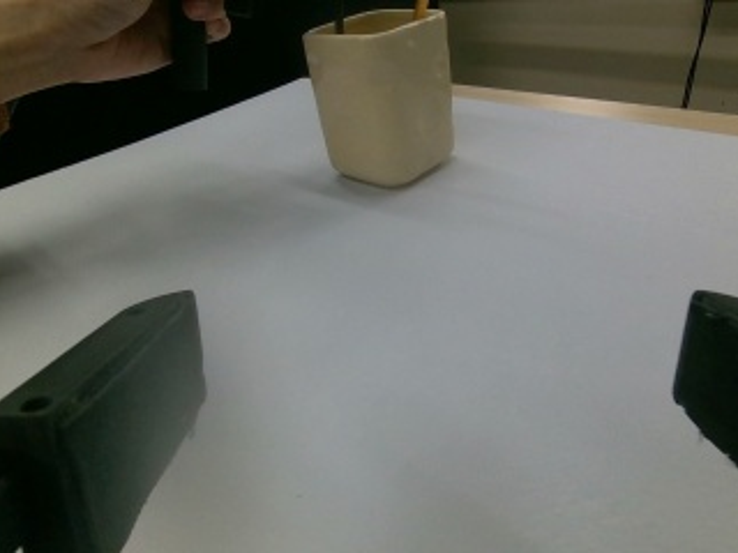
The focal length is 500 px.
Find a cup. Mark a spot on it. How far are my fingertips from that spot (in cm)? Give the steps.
Where the fingertips would meet: pixel (433, 304), depth: about 11.2 cm
Cup: pixel (383, 97), depth: about 33.3 cm
Forward = object depth - fingertip depth = 33.3 - 11.2 = 22.1 cm
Right of the fingertips: about -1.5 cm
Down from the fingertips: about -12.5 cm
Straight-line distance = sqrt(forward^2 + right^2 + down^2) = sqrt(22.1^2 + (-1.5)^2 + (-12.5)^2) = 25.4 cm
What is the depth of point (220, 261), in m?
0.329
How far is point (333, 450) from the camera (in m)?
0.199
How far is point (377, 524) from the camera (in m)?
0.172
